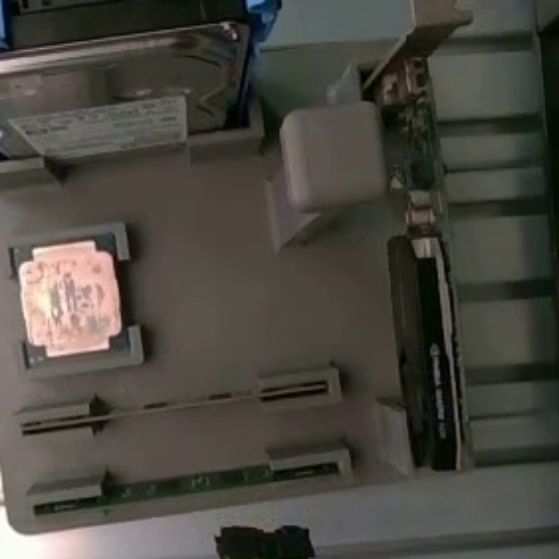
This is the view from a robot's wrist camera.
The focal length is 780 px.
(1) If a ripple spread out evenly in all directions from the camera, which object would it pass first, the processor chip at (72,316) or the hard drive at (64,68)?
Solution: the hard drive
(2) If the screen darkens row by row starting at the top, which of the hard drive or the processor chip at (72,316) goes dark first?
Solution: the hard drive
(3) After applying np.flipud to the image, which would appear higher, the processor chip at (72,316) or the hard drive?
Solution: the processor chip
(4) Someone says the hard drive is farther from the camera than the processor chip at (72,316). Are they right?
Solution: no
